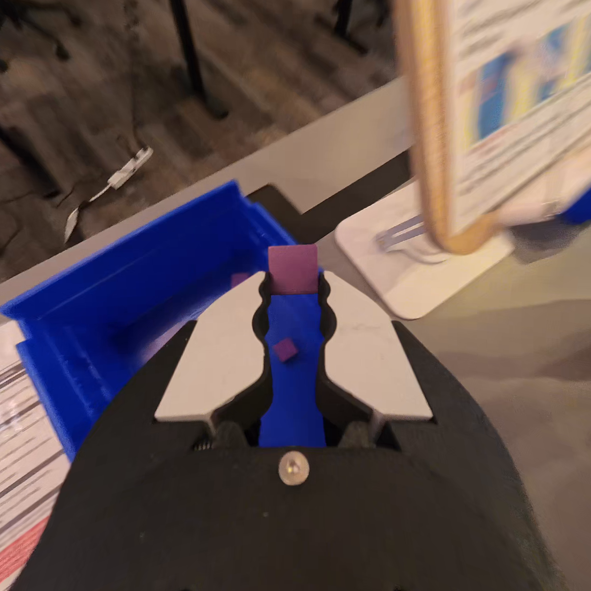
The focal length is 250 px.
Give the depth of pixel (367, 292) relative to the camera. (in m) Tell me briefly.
The distance between the lens and pixel (367, 292) is 0.323 m.
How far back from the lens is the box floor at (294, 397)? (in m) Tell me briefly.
The box floor at (294, 397) is at a depth of 0.270 m.
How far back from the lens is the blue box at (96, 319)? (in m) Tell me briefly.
The range from the camera to the blue box at (96, 319) is 0.250 m.
